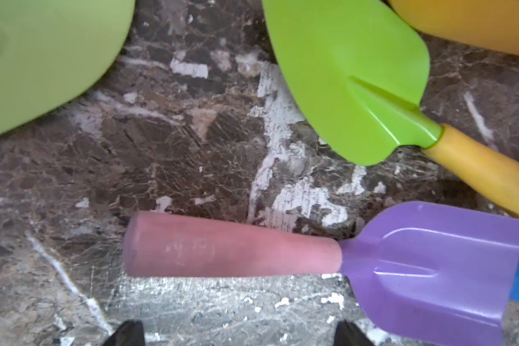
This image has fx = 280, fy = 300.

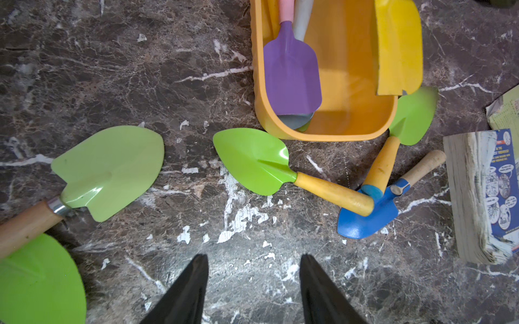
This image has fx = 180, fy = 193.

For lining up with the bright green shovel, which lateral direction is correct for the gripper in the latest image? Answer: left
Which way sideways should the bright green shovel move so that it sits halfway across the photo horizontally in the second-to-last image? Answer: left
